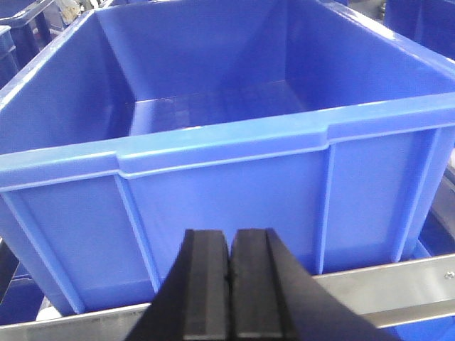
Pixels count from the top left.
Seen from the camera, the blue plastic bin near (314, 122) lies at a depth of 8.4 inches.
